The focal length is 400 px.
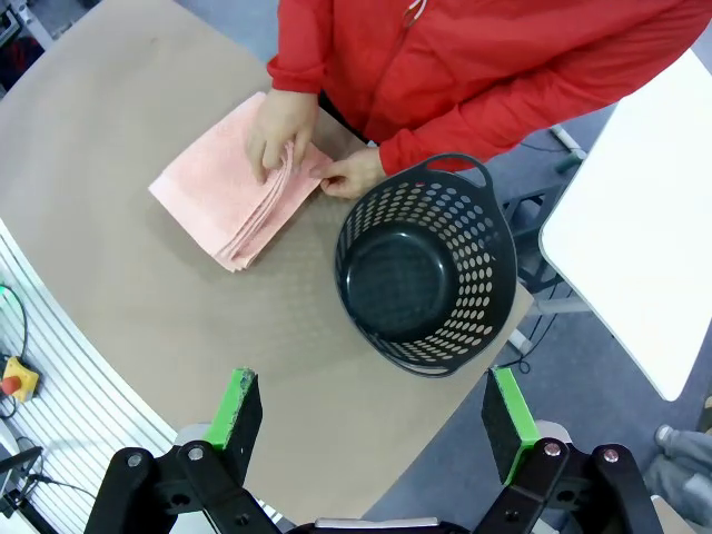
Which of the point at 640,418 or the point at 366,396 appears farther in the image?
the point at 640,418

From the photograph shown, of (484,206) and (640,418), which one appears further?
(640,418)

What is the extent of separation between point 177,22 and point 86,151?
342 mm

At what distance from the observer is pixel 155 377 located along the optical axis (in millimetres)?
612

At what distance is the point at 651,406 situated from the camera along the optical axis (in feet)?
5.668

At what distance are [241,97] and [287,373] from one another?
51.1 centimetres

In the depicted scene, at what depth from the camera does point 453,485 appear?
157.4cm

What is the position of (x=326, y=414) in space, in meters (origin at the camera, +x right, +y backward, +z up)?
(-0.051, -0.645, -0.234)

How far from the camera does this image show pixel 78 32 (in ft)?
2.169

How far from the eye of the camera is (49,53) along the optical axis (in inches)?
25.43

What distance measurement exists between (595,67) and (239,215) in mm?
547

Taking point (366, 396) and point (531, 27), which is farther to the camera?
point (366, 396)

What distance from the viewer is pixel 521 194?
175.1 centimetres

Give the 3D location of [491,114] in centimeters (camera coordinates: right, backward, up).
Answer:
(18.5, -50.5, 22.0)

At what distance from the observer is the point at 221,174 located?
619 millimetres

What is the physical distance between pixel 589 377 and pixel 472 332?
5.090 feet

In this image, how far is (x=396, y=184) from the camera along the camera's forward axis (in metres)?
0.515

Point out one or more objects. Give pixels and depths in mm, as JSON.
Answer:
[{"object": "basket", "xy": [425, 264], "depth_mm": 694}, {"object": "towel", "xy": [237, 191], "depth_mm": 619}]
